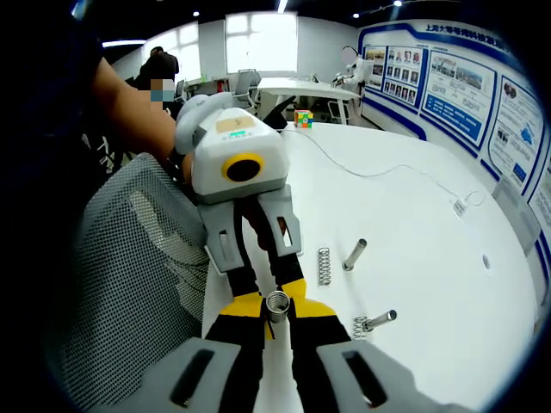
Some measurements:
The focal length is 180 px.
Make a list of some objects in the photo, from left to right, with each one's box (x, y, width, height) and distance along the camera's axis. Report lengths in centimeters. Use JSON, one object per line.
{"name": "gray office chair", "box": [233, 70, 24, 44], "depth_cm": 220.5}
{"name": "white table", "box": [257, 77, 103, 48], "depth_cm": 166.5}
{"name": "metal rod", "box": [266, 291, 24, 32], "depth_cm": 12.0}
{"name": "colorful puzzle cube", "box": [294, 110, 19, 18], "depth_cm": 59.0}
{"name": "gray office chair", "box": [327, 100, 23, 23], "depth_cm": 207.4}
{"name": "metal rod", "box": [343, 238, 24, 33], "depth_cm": 19.1}
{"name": "metal rod", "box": [362, 310, 35, 22], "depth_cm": 16.1}

